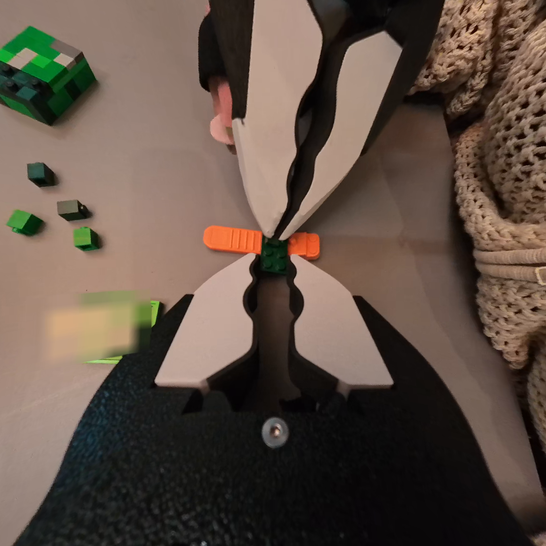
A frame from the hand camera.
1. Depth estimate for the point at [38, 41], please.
I'd say 13.8 centimeters.
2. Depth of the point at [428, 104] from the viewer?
It's about 22.1 centimeters away.
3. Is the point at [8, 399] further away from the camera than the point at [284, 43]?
Yes.
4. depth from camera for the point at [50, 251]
12.5 centimeters, roughly.
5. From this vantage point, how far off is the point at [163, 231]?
Depth: 14.1 centimeters.
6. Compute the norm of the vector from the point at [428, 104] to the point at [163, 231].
I'd say 26.9 centimeters.
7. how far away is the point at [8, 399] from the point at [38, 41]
I get 20.2 centimeters.
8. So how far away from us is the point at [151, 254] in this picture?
13.6 centimeters from the camera.
